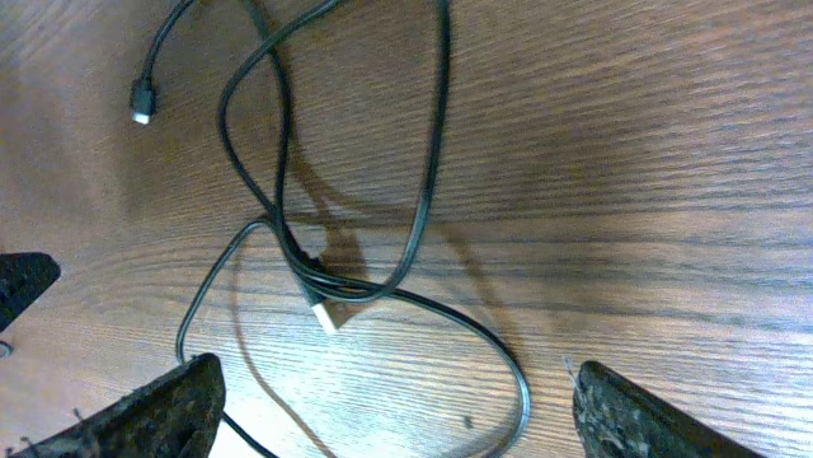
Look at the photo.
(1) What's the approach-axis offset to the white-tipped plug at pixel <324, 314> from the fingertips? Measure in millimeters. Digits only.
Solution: 62
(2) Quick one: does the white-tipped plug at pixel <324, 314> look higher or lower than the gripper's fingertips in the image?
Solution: higher
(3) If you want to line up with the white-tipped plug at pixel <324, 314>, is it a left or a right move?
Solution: left
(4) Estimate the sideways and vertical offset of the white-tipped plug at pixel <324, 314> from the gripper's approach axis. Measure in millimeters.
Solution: 31 left and 28 down
